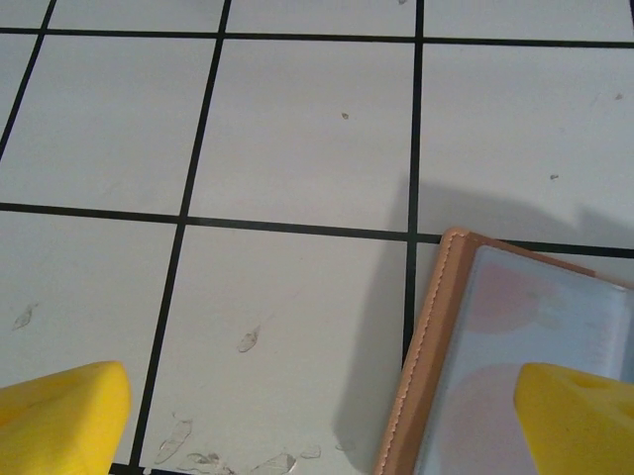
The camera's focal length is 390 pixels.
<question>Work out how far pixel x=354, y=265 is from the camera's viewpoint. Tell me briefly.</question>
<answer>Pixel x=354, y=265 sits 16.1cm from the camera.</answer>
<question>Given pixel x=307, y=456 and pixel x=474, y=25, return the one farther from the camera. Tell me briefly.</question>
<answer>Measured from the camera, the farther of pixel x=307, y=456 and pixel x=474, y=25 is pixel x=474, y=25.</answer>
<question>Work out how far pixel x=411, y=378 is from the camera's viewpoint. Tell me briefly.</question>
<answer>Pixel x=411, y=378 appears at a camera distance of 14.6cm.</answer>
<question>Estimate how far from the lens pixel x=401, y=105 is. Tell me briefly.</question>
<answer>Seen from the camera, pixel x=401, y=105 lies at a depth of 18.0cm.</answer>
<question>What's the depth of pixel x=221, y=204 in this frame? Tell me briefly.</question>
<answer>Pixel x=221, y=204 is at a depth of 17.4cm.</answer>
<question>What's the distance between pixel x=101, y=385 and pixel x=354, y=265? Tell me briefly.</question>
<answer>As the crow flies, pixel x=101, y=385 to pixel x=354, y=265 is 10.2cm.</answer>
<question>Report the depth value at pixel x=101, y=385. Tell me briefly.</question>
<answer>The distance between the lens and pixel x=101, y=385 is 8.4cm.</answer>
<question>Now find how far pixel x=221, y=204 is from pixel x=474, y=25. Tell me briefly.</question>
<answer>The direct distance between pixel x=474, y=25 and pixel x=221, y=204 works out to 14.9cm.</answer>
